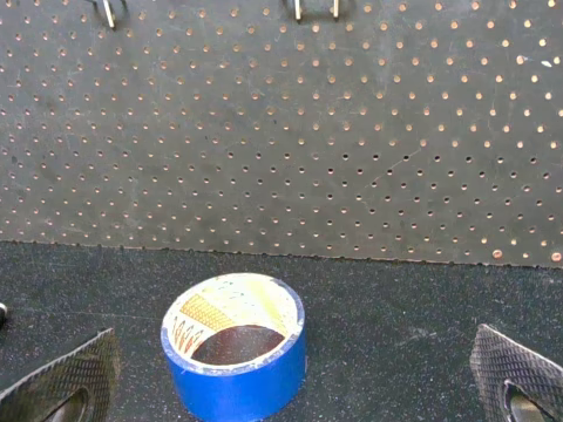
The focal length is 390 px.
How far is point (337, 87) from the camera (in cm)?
31.0
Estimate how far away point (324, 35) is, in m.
0.29
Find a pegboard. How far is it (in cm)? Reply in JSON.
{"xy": [419, 130], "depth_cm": 31.6}
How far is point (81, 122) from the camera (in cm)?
35.6
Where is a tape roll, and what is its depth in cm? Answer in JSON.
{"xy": [233, 334], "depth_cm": 29.9}
